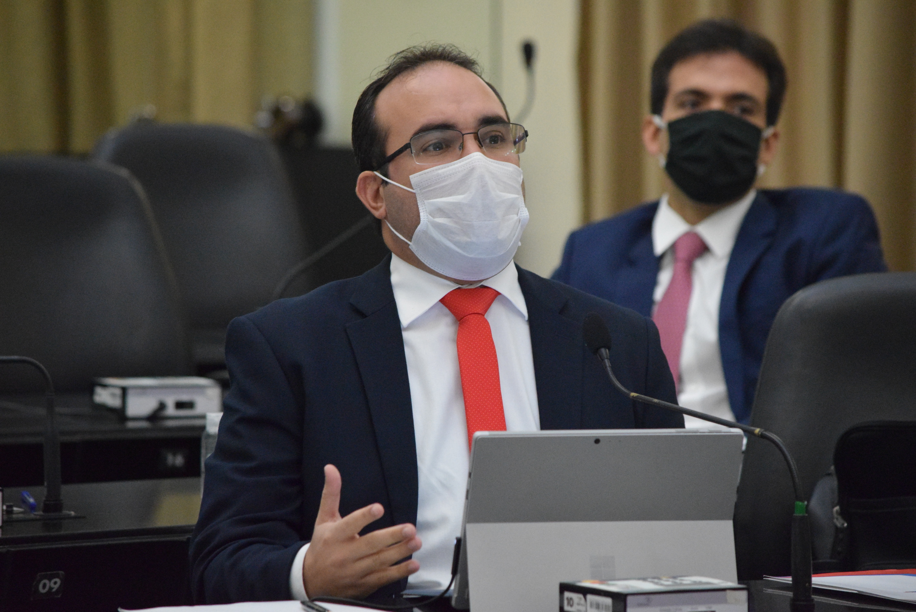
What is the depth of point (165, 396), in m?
8.778
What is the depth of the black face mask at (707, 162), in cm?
852.0
